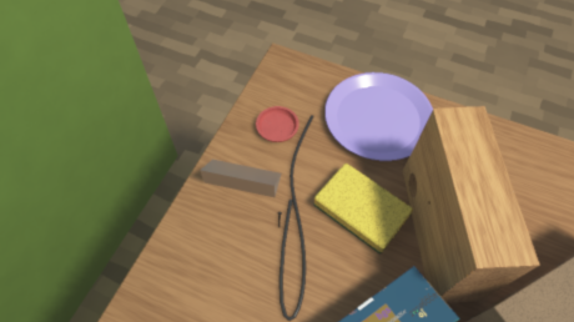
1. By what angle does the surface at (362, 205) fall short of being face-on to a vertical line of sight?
0°
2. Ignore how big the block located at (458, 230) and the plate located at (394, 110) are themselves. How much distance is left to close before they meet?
1.3 cm
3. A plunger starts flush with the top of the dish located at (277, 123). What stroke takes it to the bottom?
0.8 cm
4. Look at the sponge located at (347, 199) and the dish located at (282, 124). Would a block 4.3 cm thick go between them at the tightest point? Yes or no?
Yes
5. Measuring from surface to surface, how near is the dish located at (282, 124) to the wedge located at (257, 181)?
4.6 cm
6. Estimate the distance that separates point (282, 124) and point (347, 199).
16.5 cm
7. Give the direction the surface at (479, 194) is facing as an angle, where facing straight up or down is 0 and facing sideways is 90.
0°
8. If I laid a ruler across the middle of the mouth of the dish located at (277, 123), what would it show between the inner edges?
5.8 cm
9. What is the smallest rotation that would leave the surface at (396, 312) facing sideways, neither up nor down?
90°
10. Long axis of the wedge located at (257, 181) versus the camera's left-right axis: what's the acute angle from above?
13°
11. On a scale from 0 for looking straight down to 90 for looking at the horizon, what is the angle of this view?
31°
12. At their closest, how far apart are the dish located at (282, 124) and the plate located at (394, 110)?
4.2 cm
